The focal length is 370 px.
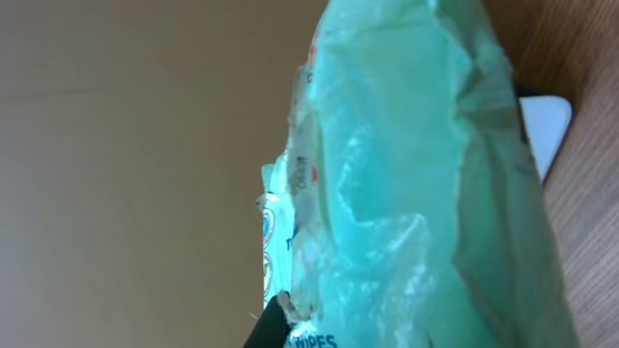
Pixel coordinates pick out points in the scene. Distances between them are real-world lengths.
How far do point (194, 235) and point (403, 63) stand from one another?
40.9 centimetres

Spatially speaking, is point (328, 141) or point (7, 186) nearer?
point (328, 141)

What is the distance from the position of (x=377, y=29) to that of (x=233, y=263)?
0.469 m

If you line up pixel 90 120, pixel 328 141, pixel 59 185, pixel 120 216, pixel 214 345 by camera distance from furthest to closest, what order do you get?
pixel 214 345 → pixel 120 216 → pixel 59 185 → pixel 90 120 → pixel 328 141

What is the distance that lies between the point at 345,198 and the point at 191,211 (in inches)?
14.67

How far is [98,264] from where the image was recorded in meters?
0.419

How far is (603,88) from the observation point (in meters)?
0.199

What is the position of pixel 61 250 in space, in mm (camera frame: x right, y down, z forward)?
(-270, 83, 385)

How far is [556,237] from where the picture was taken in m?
0.246

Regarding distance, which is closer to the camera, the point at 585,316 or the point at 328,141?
the point at 328,141

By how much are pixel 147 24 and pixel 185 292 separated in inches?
14.68

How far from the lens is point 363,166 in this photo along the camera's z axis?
0.259 feet

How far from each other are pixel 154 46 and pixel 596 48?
29.4cm

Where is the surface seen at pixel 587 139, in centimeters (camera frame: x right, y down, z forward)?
(15.9, -2.0, 21.3)

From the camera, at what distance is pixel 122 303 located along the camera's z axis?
0.479 meters

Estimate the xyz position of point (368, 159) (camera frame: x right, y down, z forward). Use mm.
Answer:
(13, -3, 79)

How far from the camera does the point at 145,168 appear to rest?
359 millimetres

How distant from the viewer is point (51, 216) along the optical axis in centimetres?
35.3

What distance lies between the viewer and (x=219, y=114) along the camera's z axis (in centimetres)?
35.0

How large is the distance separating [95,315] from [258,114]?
36.1 centimetres

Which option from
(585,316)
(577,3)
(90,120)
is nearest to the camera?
(577,3)

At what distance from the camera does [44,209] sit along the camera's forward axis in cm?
34.6

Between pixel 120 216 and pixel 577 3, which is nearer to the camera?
pixel 577 3
